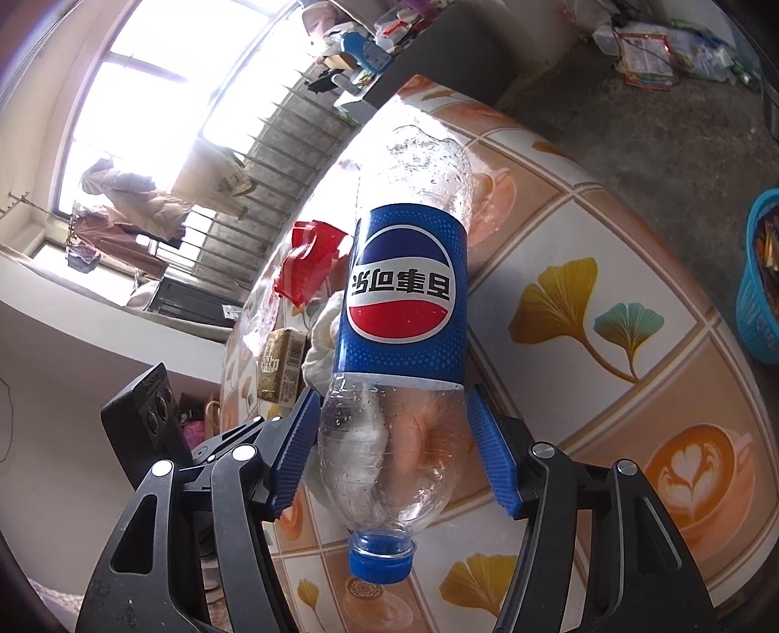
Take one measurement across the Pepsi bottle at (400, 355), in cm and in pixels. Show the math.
Actual size ≈ 5.6 cm
Opposite edges: (337, 345), (463, 366)
Apparent size = √((463 - 337)² + (366 - 345)²) = 128 px
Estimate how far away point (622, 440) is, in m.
0.087
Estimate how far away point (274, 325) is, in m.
0.391
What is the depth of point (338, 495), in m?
0.106
